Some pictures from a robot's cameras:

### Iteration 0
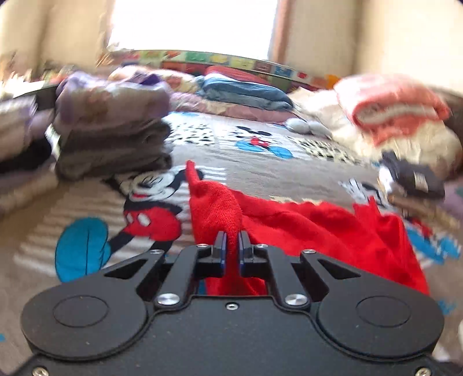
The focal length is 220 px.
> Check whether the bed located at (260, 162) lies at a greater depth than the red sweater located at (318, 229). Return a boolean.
true
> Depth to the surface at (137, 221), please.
about 277 mm
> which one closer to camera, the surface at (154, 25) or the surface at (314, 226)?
the surface at (314, 226)
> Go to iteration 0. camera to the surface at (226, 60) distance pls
about 1423 mm
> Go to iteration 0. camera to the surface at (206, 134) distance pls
about 727 mm

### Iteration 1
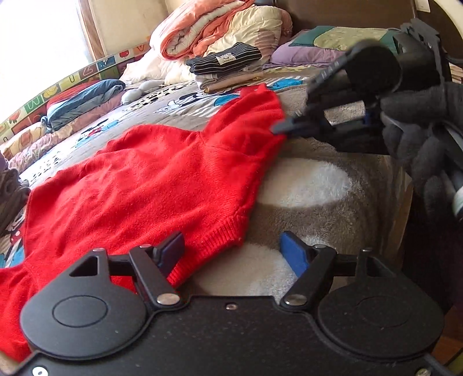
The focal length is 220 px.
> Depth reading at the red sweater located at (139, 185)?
about 228 mm
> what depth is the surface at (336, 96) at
about 150 mm
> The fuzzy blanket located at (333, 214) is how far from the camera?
about 152 mm

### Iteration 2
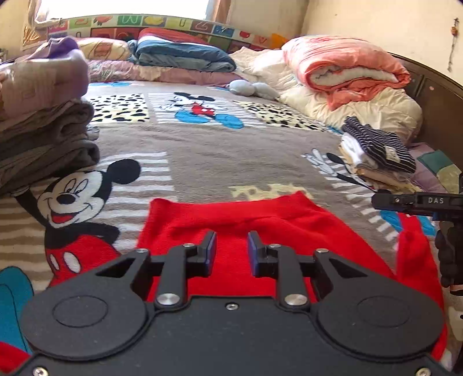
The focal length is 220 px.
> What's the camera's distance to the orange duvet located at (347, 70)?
about 734 mm
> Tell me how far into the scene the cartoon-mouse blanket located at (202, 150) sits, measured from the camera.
about 386 mm
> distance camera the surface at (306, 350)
about 39 mm
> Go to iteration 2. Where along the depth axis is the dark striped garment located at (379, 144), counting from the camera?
about 438 mm

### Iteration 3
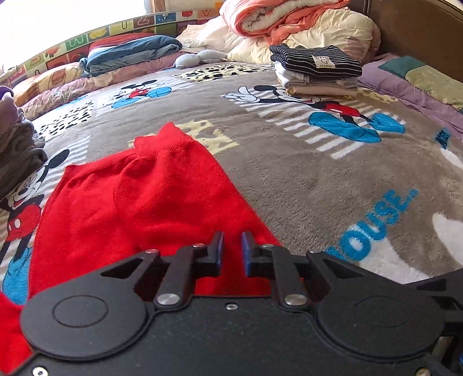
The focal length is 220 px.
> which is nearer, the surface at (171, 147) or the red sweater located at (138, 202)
the red sweater located at (138, 202)

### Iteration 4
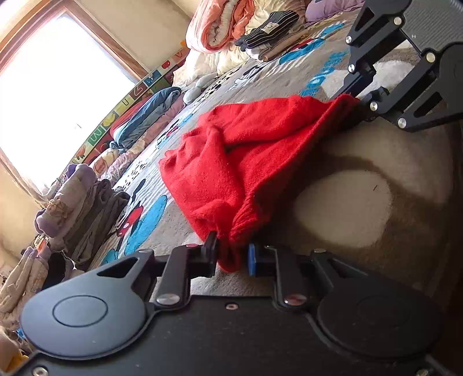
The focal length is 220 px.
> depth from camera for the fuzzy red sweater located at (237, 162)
about 215 mm
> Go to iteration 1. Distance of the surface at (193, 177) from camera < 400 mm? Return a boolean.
true
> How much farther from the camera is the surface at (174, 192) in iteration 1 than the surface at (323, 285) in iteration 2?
130 mm
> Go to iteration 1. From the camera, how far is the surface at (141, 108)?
about 676 mm
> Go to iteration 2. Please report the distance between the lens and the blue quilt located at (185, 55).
about 945 mm
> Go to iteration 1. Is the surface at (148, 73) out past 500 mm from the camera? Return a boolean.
true
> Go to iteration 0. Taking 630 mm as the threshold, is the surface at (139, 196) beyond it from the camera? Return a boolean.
false
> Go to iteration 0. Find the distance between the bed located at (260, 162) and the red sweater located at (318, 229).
about 301 mm
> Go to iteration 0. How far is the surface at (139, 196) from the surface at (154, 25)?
about 1633 mm
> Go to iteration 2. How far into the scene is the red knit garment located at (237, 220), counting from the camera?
about 248 mm
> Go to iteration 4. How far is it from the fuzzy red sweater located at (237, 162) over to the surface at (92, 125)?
about 1873 mm
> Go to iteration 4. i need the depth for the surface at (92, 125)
about 1535 mm
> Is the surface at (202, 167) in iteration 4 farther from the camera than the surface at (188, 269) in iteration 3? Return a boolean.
true
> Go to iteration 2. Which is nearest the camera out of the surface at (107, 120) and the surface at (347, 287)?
the surface at (347, 287)
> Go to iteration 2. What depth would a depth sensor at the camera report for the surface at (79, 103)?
about 239 mm
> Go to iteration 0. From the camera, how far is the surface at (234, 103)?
about 1174 mm
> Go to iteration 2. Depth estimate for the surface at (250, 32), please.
about 1384 mm
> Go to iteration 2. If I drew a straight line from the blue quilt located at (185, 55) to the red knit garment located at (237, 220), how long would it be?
about 1028 mm
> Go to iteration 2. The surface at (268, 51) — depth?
about 1240 mm
